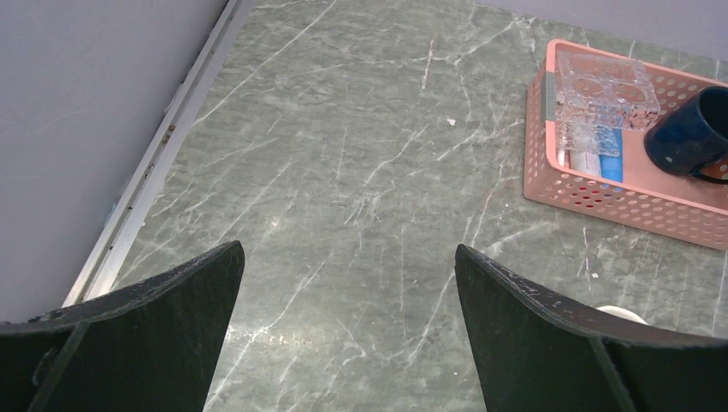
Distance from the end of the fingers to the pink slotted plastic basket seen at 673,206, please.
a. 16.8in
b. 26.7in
a.
